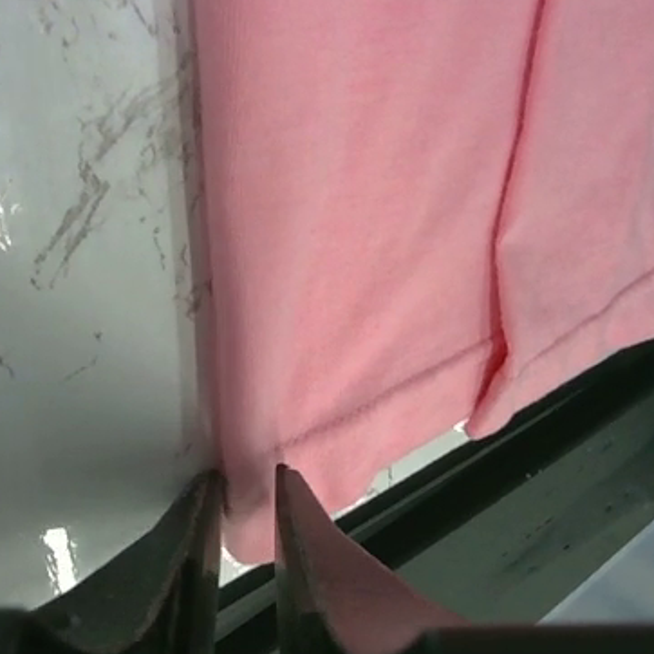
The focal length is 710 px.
Prompt: In the direction the gripper is pointing, how far off is the pink cloth at column 459, row 152?
Response: 5.2 cm

Prompt: Should the TCP slide left or right to align with the pink cloth at column 459, row 152?
Response: right

